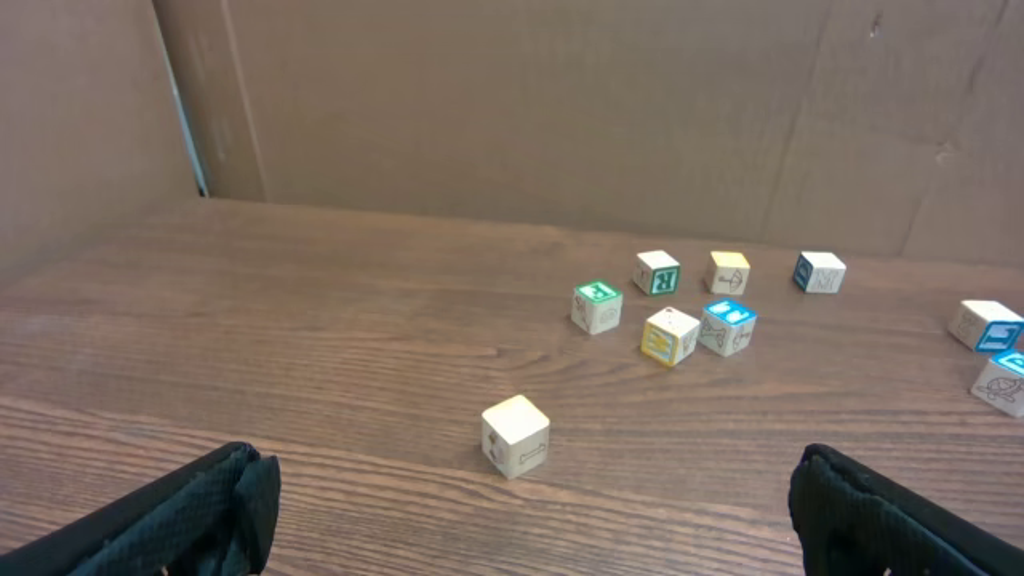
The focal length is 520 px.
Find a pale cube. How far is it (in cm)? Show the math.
Location: (517, 424)
Endpoints: (484, 452), (548, 419)
Size in pixels = √((548 − 484)² + (452 − 419)²) = 72 px
Real size ≈ 4.4 cm
Distance from the camera = focal length × real size ÷ size in pixels = 520 × 4.4 ÷ 72 = 31.8 cm
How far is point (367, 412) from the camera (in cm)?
34.5
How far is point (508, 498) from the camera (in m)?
0.289
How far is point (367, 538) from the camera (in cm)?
26.6
